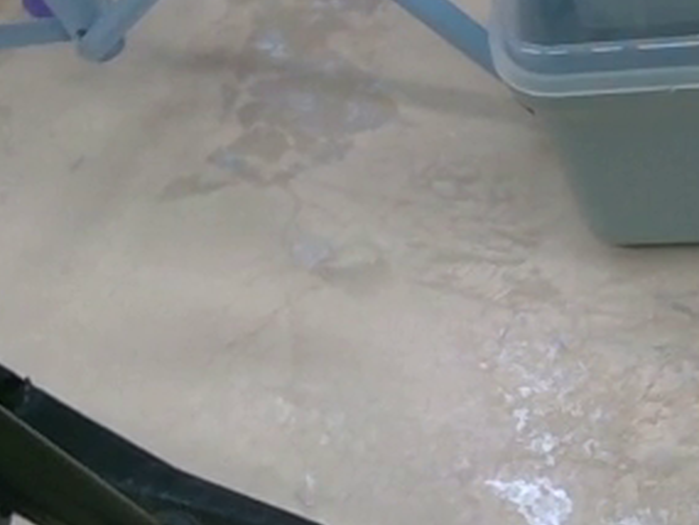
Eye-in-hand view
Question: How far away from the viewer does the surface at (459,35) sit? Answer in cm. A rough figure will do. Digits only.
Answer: 44

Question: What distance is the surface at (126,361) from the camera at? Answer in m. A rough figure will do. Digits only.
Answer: 0.47

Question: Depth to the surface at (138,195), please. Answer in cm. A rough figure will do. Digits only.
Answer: 53

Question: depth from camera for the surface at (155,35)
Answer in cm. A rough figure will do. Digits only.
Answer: 59

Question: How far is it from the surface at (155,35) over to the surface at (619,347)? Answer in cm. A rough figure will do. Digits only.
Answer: 31

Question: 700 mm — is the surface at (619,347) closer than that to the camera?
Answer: yep

